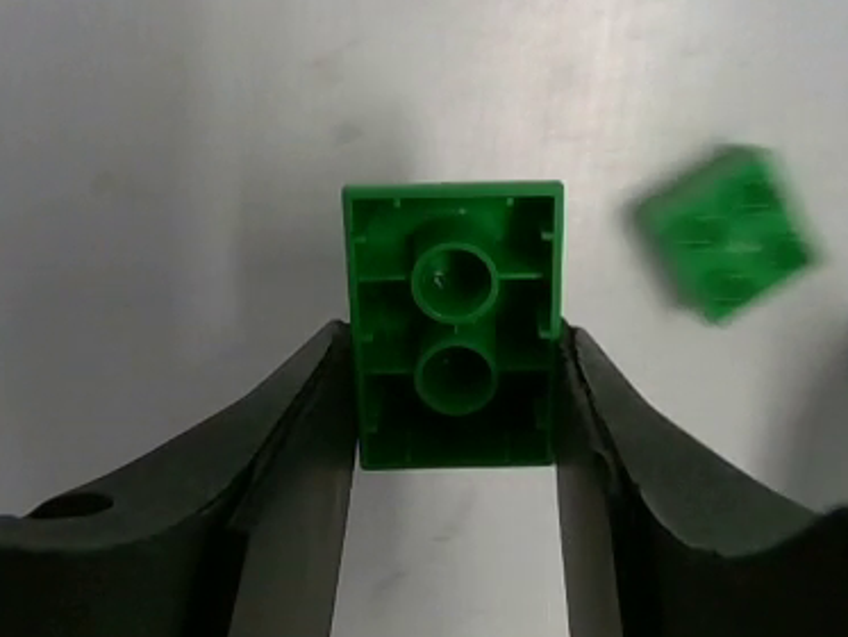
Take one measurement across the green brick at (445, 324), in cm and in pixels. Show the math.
Actual size: about 3.2 cm
Opposite edges: (353, 327), (560, 322)
Apparent size = sqrt((560 - 353)^2 + (327 - 322)^2) = 207 px
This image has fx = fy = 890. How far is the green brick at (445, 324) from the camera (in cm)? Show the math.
Depth = focal length * actual size / apparent size = 890 * 3.2 / 207 = 13.8 cm
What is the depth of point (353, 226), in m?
0.134
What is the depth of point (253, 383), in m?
0.217
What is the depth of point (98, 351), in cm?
21.0
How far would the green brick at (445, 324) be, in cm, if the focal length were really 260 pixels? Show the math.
Depth = focal length * actual size / apparent size = 260 * 3.2 / 207 = 4.0 cm
